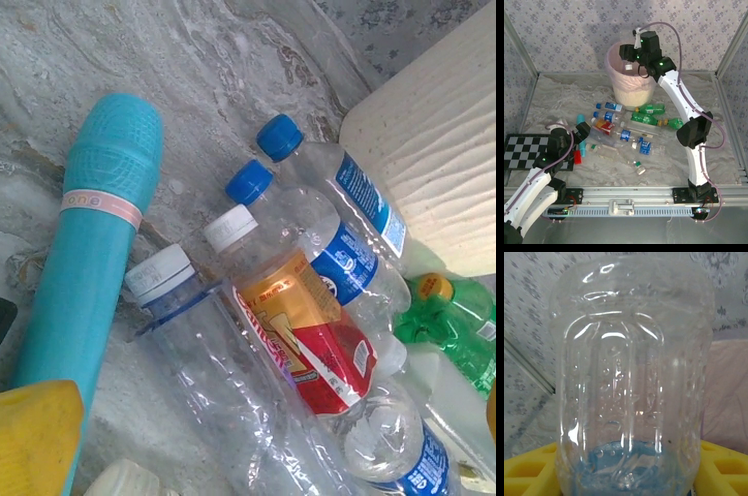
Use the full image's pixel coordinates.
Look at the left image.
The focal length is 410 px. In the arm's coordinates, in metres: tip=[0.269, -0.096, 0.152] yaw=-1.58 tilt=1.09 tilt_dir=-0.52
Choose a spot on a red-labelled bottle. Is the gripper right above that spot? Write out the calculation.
Red-labelled bottle: pixel (302, 341)
Going straight down, the gripper lands at: (76, 419)
Error right in the image ≈ 0.094 m
Error up in the image ≈ 0.042 m
Image right, in the arm's axes = (cos(yaw), sin(yaw)) = (cos(-1.58), sin(-1.58)) = (-0.009, -1.000)
Image up, in the arm's axes = (-sin(yaw), cos(yaw)) = (1.000, -0.009)
Move = error right · image right + error up · image up = 0.094 · (-0.009, -1.000) + 0.042 · (1.000, -0.009) = (0.041, -0.094) m
New position = tip + move = (0.269, -0.096) + (0.041, -0.094) = (0.310, -0.190) m
Distance to move = √(0.041² + (-0.094)²) = 0.103 m
Lined up (within 0.02 m)? 0.103 ≥ 0.02, so no
